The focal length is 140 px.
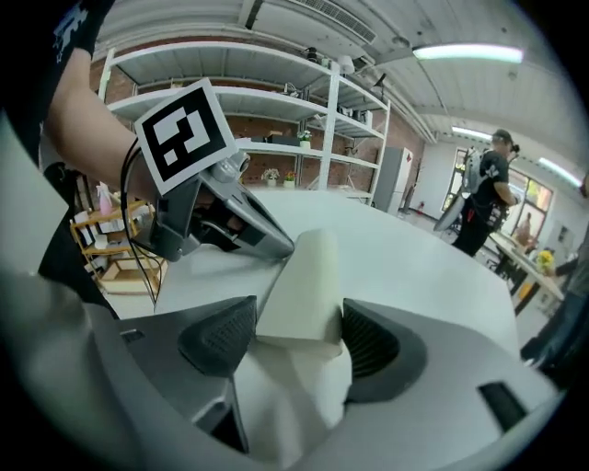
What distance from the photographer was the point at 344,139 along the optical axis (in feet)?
6.327

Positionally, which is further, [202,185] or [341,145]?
[341,145]

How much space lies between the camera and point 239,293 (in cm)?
13.1

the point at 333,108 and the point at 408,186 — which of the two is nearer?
the point at 333,108

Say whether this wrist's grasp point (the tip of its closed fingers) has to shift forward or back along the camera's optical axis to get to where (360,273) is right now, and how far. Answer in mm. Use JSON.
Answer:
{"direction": "forward", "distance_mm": 73}

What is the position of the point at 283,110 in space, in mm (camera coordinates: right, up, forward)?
(-126, 1221, 1123)

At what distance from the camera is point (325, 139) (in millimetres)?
1179

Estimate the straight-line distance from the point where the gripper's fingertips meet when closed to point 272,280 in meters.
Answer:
0.051

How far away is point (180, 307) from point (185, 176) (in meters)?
0.120

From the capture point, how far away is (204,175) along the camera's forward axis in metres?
0.094

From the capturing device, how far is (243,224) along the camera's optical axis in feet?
0.420

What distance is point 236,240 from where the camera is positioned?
0.132 meters

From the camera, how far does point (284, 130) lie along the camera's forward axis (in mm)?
1525

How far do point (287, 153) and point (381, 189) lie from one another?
1981 mm

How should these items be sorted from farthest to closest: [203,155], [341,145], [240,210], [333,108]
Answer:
[341,145] > [333,108] > [240,210] > [203,155]

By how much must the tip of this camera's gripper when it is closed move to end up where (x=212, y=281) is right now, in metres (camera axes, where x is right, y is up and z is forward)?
(-0.089, -0.003, 0.032)

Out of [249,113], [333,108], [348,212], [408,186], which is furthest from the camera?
[408,186]

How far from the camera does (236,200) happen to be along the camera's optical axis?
120 mm

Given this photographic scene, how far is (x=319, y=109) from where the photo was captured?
1.006 m

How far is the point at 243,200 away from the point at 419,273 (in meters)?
0.281

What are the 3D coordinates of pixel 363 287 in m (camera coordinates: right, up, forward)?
(0.084, -0.068, 0.158)

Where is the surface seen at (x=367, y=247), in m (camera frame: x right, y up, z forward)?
(0.132, -0.028, 0.242)

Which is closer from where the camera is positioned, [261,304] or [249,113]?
[261,304]

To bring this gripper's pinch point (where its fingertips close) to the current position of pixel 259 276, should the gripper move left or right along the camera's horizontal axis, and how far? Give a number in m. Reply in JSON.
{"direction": "left", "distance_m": 0.037}

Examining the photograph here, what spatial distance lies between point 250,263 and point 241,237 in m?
0.056

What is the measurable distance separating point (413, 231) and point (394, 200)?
268.3 cm

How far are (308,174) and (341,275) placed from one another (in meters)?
2.016
